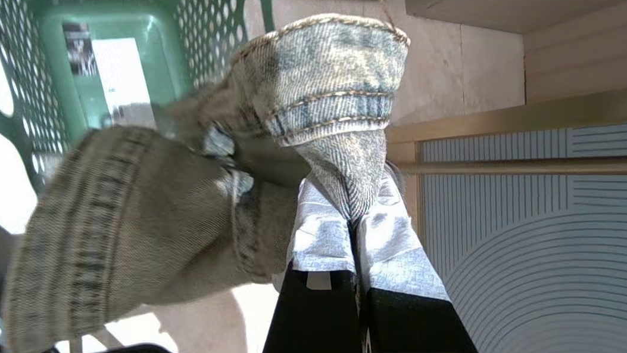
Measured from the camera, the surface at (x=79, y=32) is 0.625 m away.
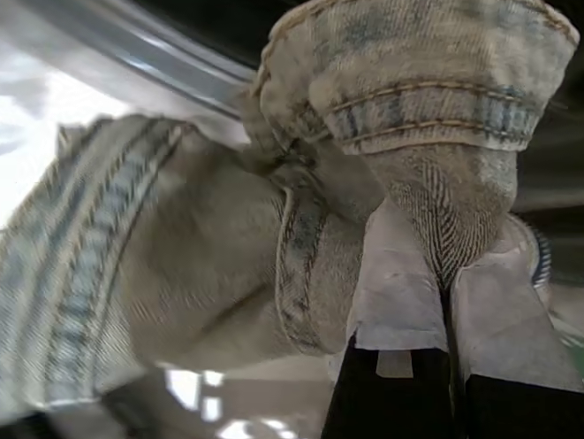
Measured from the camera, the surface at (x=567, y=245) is 0.450 m away.
